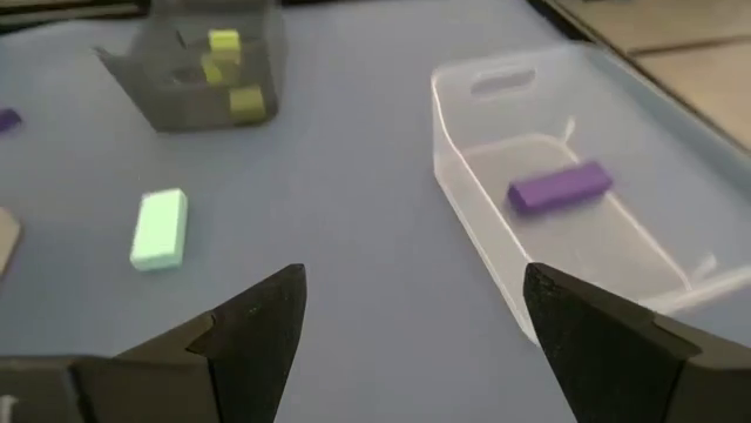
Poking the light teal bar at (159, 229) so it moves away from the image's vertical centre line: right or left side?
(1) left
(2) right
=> 2
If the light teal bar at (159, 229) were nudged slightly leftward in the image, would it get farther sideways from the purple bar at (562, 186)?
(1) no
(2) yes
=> 2
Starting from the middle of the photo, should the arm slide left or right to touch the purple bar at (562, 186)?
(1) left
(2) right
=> 2
